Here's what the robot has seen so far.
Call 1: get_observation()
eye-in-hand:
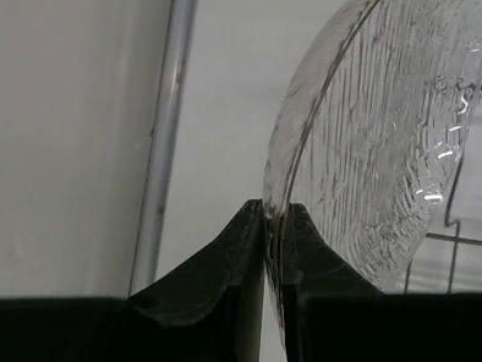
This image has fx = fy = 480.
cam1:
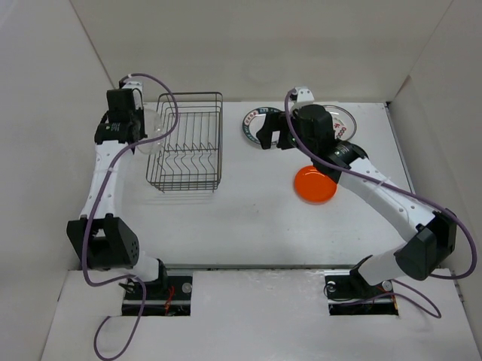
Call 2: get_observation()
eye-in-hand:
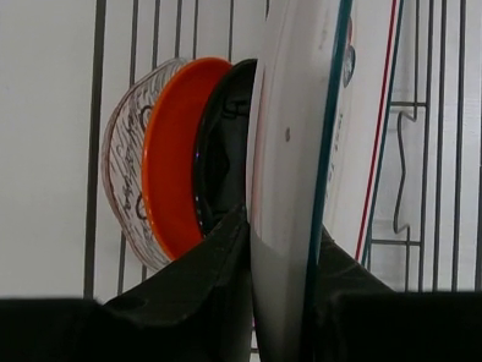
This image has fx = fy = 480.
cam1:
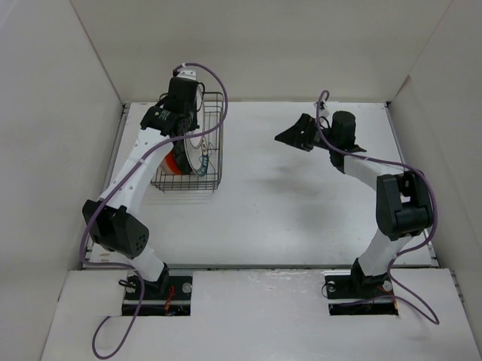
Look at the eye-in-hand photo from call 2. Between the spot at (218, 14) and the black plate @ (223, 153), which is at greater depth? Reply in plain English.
That would be the spot at (218, 14).
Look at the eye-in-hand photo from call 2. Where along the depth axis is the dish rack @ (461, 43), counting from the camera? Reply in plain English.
Approximately 372 mm.
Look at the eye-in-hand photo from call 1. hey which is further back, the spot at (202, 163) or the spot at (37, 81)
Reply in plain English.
The spot at (202, 163) is the more distant one.
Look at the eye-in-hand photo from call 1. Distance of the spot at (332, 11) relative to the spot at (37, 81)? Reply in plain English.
It's about 222 mm.
